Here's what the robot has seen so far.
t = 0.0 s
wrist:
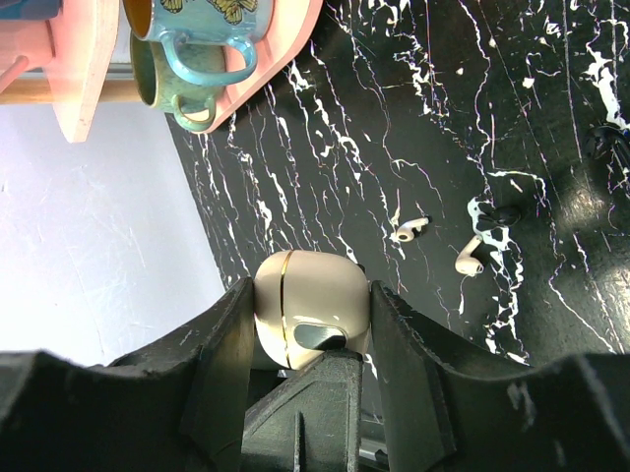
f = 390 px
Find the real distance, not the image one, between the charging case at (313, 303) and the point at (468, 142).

Approximately 20.1 centimeters.

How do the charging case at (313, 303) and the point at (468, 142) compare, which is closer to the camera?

The charging case at (313, 303) is nearer the lens.

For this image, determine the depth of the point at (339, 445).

Depth: 15.4 centimeters.

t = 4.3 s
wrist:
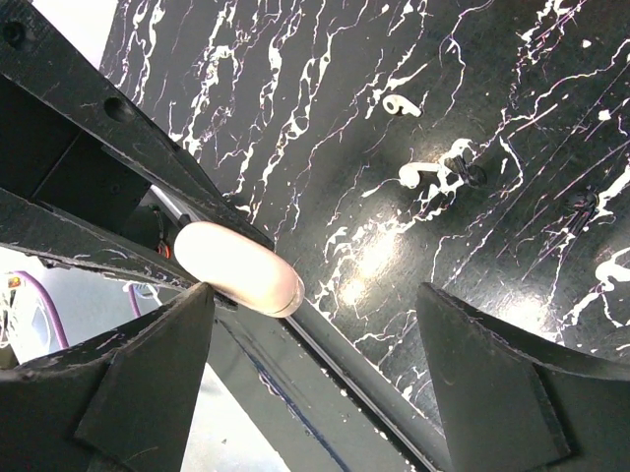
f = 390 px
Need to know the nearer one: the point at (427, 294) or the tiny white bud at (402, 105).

The point at (427, 294) sits closer.

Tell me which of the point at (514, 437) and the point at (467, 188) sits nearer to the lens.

The closer one is the point at (514, 437).

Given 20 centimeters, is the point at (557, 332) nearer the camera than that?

no

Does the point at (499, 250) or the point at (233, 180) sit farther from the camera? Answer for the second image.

It's the point at (233, 180).

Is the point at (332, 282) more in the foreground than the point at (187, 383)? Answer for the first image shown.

no

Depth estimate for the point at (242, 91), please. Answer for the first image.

Around 44.7 centimeters.

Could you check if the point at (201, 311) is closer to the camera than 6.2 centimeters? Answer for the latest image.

no

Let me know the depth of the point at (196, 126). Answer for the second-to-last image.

Approximately 42.8 centimeters.

